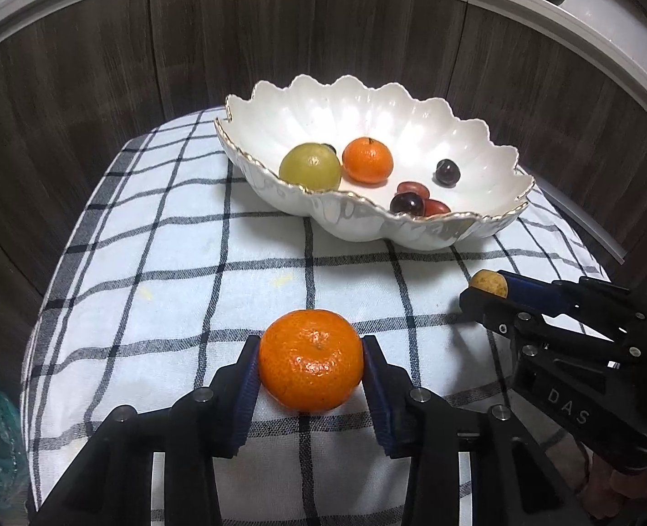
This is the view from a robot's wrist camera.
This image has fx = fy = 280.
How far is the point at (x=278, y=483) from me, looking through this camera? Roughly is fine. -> It's about 4 in away.
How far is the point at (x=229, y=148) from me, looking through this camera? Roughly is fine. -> It's about 6 in away.
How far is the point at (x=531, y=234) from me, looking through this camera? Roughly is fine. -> It's about 9 in away.
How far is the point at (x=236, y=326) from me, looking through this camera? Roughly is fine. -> It's about 6 in away.
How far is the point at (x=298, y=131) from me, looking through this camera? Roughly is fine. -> It's about 11 in away.
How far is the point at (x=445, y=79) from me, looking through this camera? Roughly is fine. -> It's about 19 in away.
